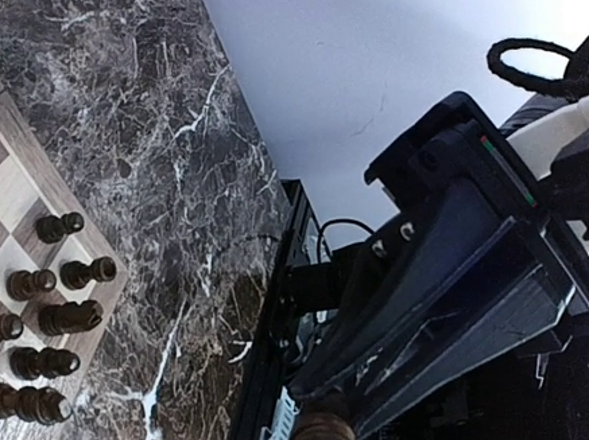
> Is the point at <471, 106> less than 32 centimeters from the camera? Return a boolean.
true
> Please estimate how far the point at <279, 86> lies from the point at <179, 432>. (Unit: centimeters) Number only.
49.8
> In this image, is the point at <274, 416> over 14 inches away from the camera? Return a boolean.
true
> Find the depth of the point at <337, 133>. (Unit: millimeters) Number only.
703
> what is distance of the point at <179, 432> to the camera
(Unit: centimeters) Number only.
33.4
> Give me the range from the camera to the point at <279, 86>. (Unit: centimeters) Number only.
66.7
